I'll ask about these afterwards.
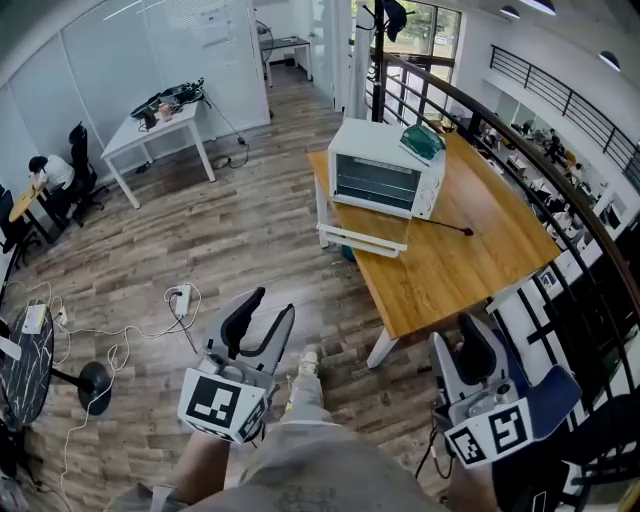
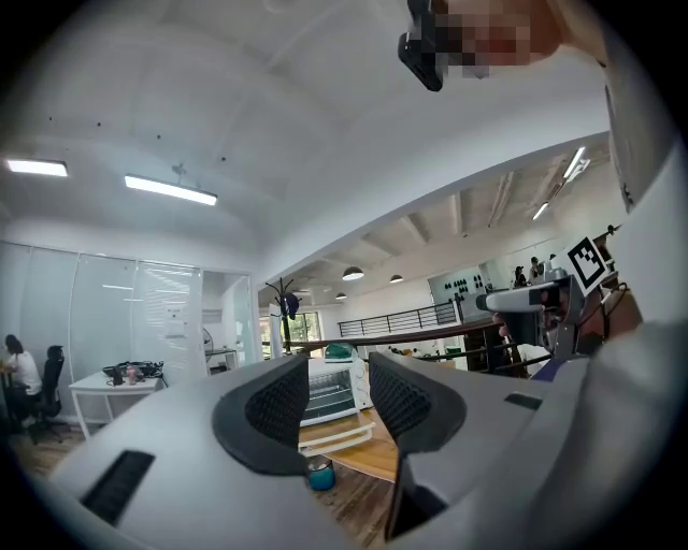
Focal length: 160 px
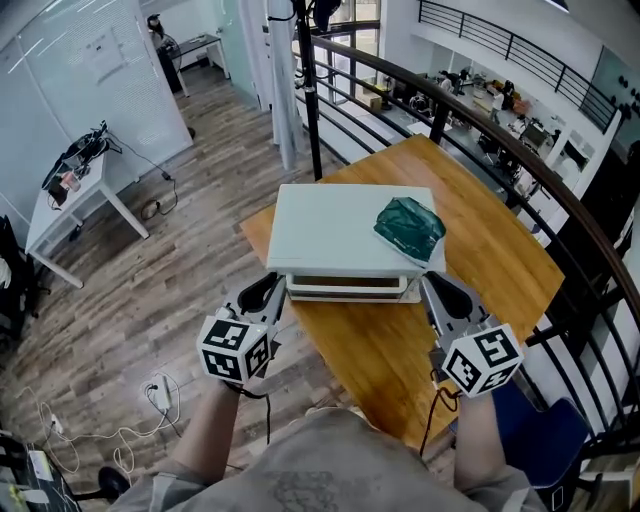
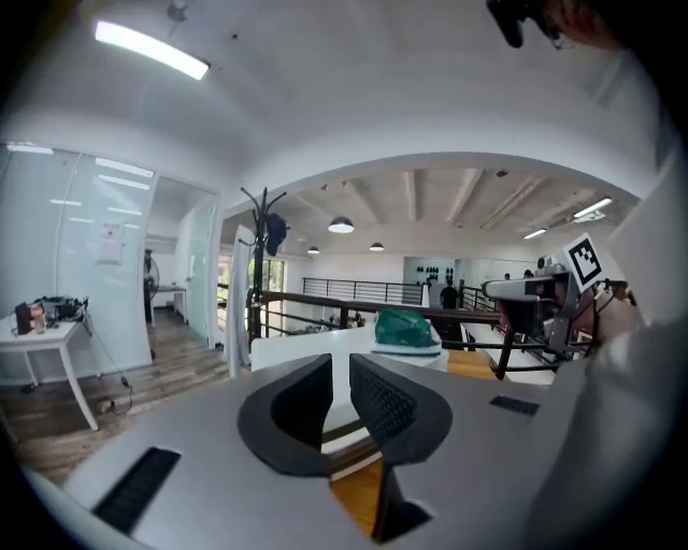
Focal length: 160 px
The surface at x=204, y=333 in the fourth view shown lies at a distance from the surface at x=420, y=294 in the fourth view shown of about 6.49m.
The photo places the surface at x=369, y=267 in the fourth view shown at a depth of 6.52m.
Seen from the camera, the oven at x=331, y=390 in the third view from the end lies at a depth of 0.70m.
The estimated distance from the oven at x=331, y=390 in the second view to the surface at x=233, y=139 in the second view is 2.92m.
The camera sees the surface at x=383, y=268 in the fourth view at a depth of 6.32m.
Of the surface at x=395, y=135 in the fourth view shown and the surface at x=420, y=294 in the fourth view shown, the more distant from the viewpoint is the surface at x=420, y=294 in the fourth view shown.
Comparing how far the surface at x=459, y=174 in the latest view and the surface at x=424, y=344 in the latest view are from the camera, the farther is the surface at x=459, y=174 in the latest view.
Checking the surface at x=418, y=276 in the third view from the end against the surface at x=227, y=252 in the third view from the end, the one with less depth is the surface at x=227, y=252 in the third view from the end.
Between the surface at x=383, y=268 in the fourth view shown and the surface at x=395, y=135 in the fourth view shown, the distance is 5.48m.
